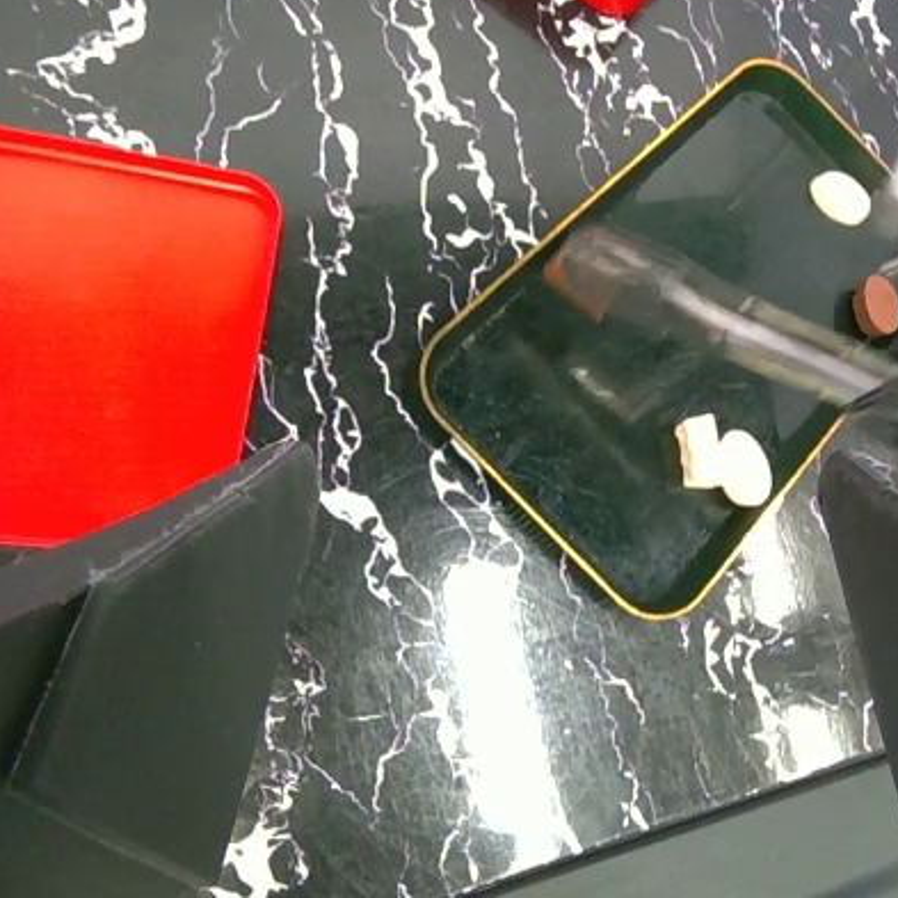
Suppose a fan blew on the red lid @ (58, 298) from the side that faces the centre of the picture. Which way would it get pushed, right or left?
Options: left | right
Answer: left
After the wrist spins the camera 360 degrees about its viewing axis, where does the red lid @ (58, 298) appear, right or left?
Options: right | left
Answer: left
